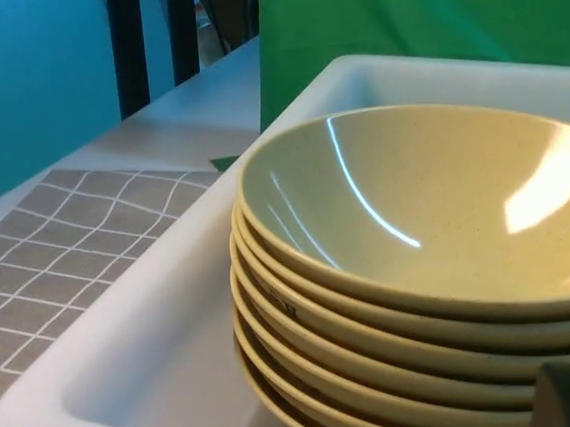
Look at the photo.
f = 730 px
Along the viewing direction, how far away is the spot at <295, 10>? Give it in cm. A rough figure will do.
75 cm

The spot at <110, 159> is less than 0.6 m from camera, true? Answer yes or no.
No

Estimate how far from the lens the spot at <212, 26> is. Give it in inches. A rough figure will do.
107 in

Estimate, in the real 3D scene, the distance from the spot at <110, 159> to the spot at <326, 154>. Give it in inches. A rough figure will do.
19 in

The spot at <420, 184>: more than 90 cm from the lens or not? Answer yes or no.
No

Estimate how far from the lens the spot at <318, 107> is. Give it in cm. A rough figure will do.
60 cm

